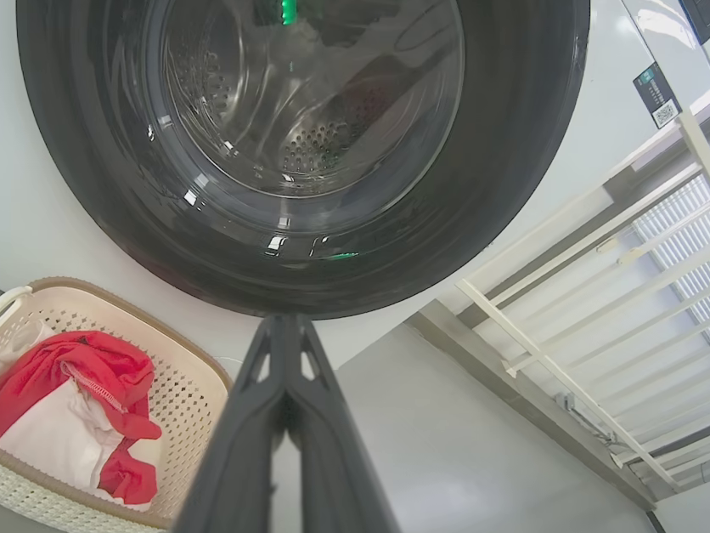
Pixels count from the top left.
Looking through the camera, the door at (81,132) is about 0.343 m away.
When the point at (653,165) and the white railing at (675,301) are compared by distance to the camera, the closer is the point at (653,165).
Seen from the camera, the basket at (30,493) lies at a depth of 0.299 m.
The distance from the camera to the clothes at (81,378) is 0.366 m.
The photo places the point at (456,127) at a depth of 0.404 m.
